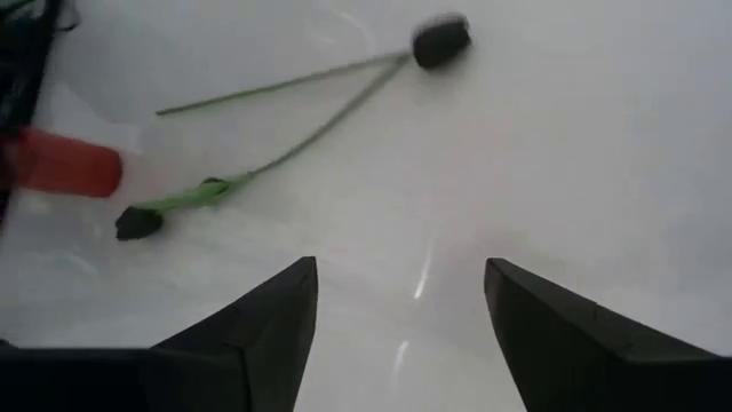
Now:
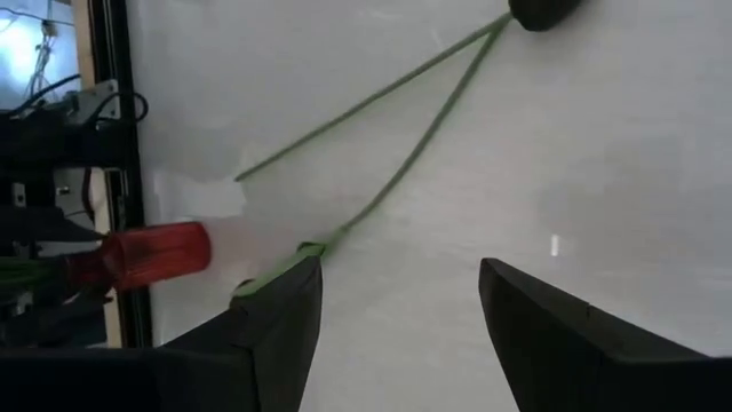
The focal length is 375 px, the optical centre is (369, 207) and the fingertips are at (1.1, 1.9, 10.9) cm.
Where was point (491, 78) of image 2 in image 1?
[389, 95]
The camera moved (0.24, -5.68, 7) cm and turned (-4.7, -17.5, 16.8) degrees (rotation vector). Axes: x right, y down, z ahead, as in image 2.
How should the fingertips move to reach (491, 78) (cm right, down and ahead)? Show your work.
In image 1: (389, 95)
Lens distortion: small
With the camera's turn undone = (389, 95) rotated by (4.7, 17.5, -16.8) degrees = (468, 35)
Disparity in y = 35 − 78 = -43 px
Pixels from centre = 35 − 207 = -172 px
Depth = (focal length × move down − pixels from centre × move ahead) ÷ disparity = (375 × (-5.68) − (-172) × 7) ÷ (-43) = (-2130 − (-1204)) ÷ (-43) = -926 ÷ (-43) = 21.5 cm
Right of the camera = (x − centre x) × depth ÷ focal length = (491 − 369) × 21.5 ÷ 375 = 7.0 cm
Down from the camera = (y − centre y) × depth ÷ focal length = (78 − 207) × 21.5 ÷ 375 = -7.4 cm
From the fingertips = (right, down, depth) − fingertips = (7.0, -7.4, 21.5) − (1.1, 1.9, 10.9) = (5.9, -9.3, 10.6) cm
Between the fingers? no
